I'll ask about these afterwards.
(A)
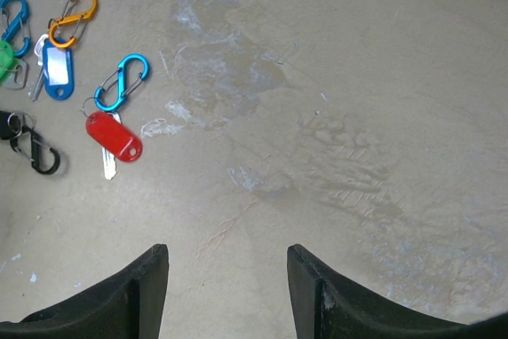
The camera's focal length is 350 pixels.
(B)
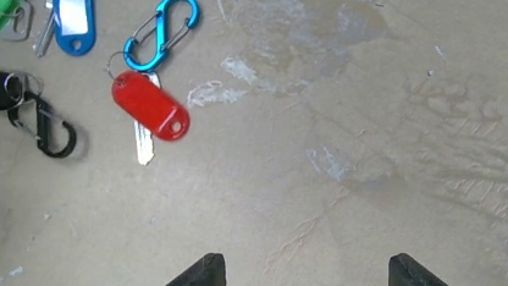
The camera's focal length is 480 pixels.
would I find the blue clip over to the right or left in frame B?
left
